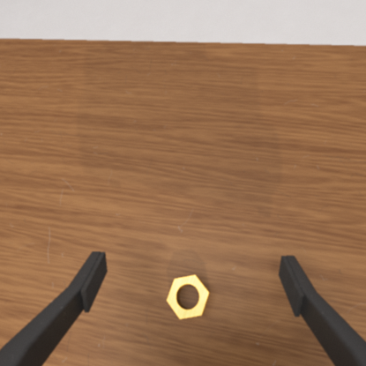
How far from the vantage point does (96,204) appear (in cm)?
24.7

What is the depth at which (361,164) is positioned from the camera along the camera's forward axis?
21.7 centimetres

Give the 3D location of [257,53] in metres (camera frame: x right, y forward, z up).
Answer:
(0.076, 0.275, 0.132)

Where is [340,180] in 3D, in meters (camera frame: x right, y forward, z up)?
(0.126, 0.215, 0.002)

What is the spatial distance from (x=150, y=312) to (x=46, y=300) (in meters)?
0.085

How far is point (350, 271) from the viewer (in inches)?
7.55

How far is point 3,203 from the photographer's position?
0.868 feet

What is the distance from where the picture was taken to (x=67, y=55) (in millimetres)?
322

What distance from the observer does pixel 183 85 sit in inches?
10.92

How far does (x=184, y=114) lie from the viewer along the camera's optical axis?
264 millimetres

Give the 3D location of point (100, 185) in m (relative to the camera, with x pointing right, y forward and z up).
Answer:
(-0.073, 0.253, -0.002)

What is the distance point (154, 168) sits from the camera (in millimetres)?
250

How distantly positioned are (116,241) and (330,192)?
17.6 centimetres

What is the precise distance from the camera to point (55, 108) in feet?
0.969
